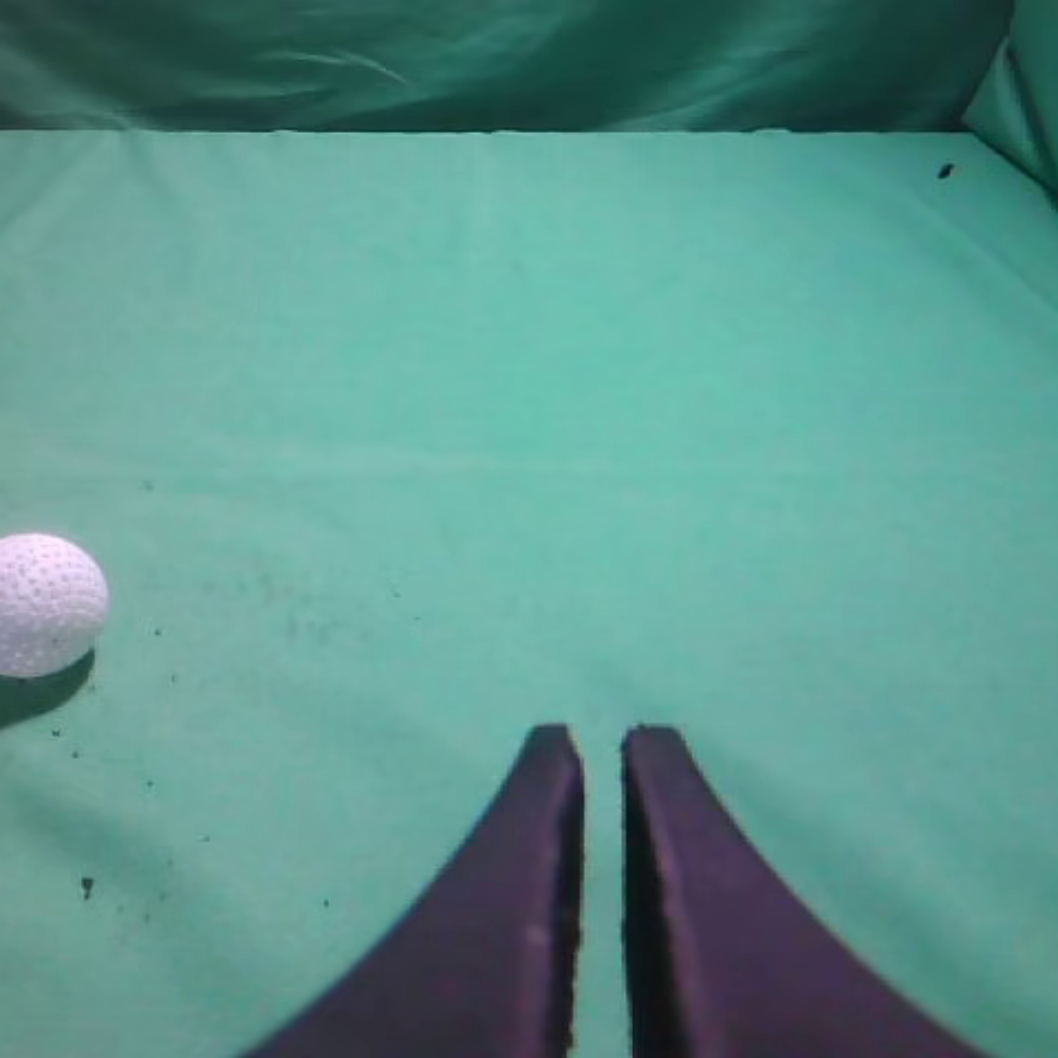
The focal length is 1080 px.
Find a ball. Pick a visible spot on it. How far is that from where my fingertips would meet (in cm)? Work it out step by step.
Where the fingertips would meet: pixel (591, 715), depth ≈ 12.1 cm
Ball: pixel (27, 602), depth ≈ 28.9 cm
Forward = object depth - fingertip depth = 28.9 - 12.1 = 16.8 cm
Right of the fingertips ≈ -15.1 cm
Down from the fingertips ≈ 0.5 cm
Total distance = √(forward² + right² + down²) = √(16.8² + (-15.1)² + 0.5²) = 22.6 cm
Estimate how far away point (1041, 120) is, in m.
0.60
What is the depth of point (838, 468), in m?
0.39
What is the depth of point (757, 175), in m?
0.62
